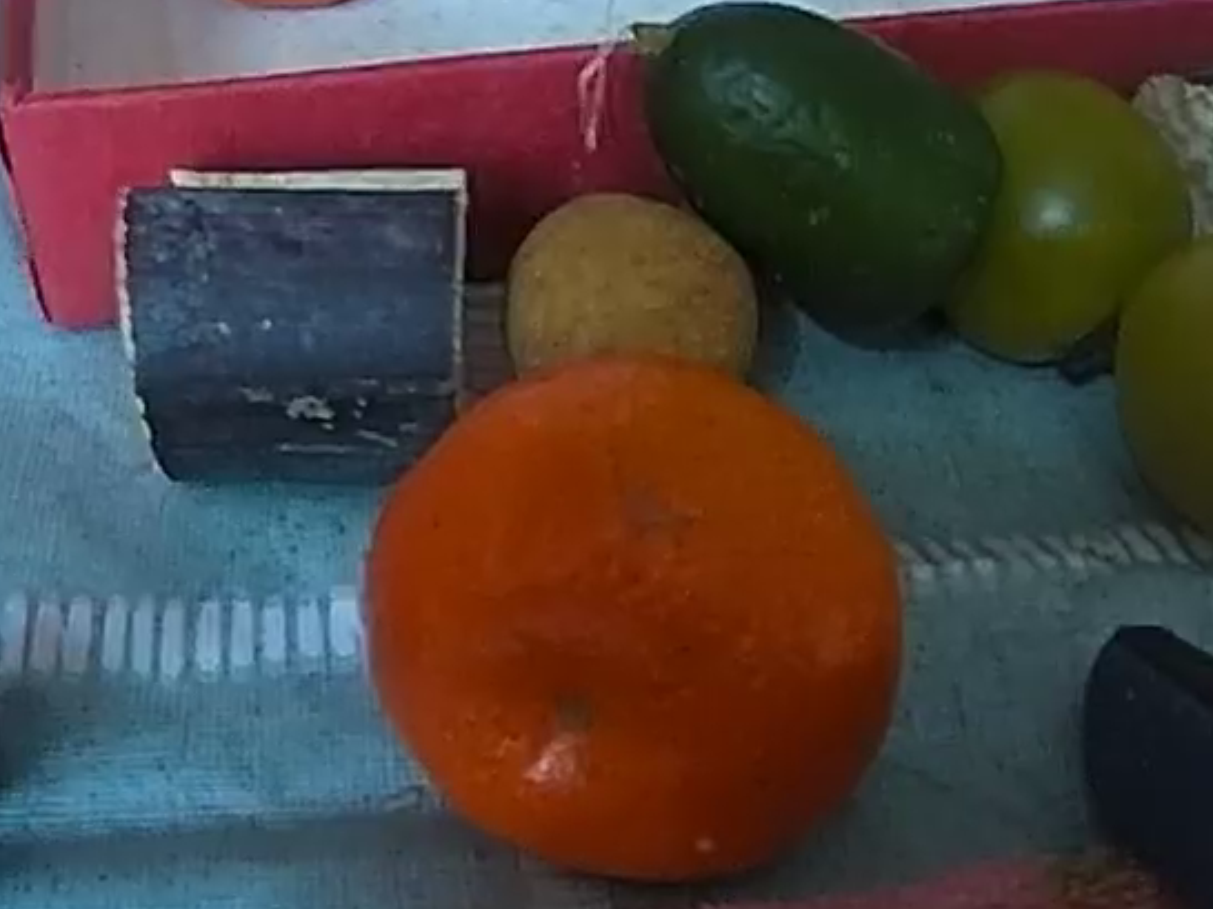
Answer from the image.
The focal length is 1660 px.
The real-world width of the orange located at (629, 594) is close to four centimetres.
